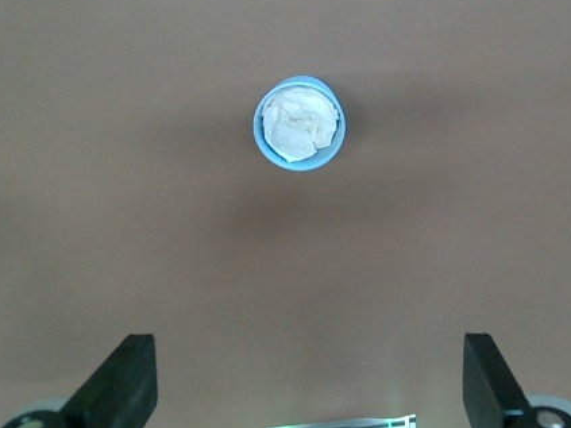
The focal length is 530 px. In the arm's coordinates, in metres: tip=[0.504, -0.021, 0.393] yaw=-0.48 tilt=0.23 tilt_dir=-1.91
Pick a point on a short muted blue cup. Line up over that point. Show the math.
Short muted blue cup: pixel (327, 154)
Going straight down, the gripper lands at: (320, 104)
Offset right in the picture ≈ 0.005 m
Offset up in the picture ≈ -0.040 m
Picture right, in the arm's axes = (cos(yaw), sin(yaw)) = (cos(-0.48), sin(-0.48)) = (0.887, -0.462)
Picture up, in the arm's axes = (-sin(yaw), cos(yaw)) = (0.462, 0.887)
Move = offset right × picture right + offset up × picture up = 0.005 × (0.887, -0.462) + (-0.040) × (0.462, 0.887) = (-0.014, -0.038) m
Goal = tip + move = (0.504, -0.021) + (-0.014, -0.038) = (0.490, -0.059) m
Distance to move = √((-0.014)² + (-0.038)²) = 0.040 m
Lined up before moving (within 0.02 m)? 0.040 ≥ 0.02, so no
